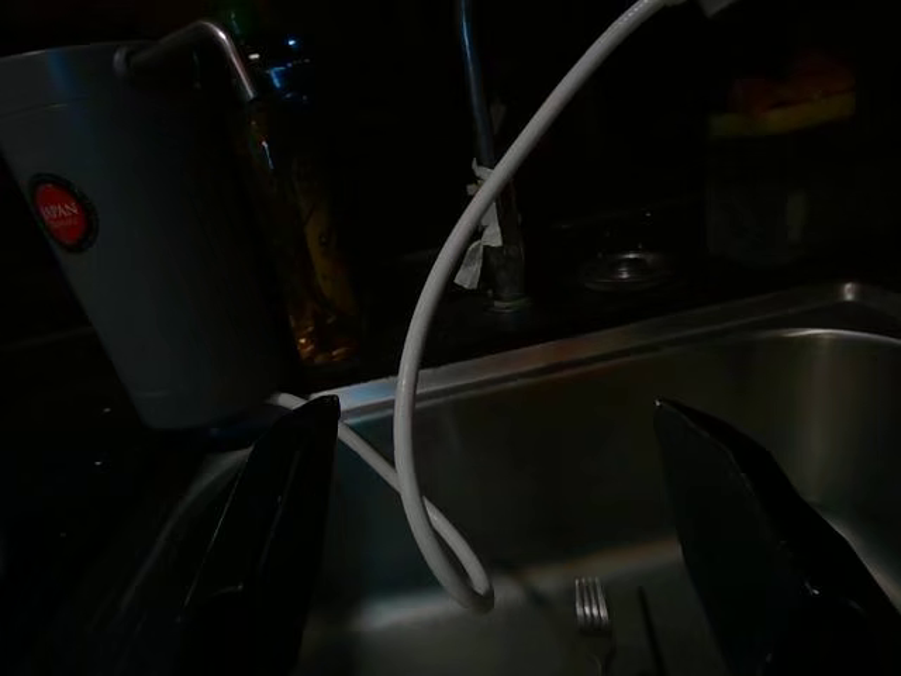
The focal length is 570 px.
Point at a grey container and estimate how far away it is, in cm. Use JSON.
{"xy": [164, 282], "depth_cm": 36.4}
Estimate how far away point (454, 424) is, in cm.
44.4
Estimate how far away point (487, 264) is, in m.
0.467
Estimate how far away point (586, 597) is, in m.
0.467
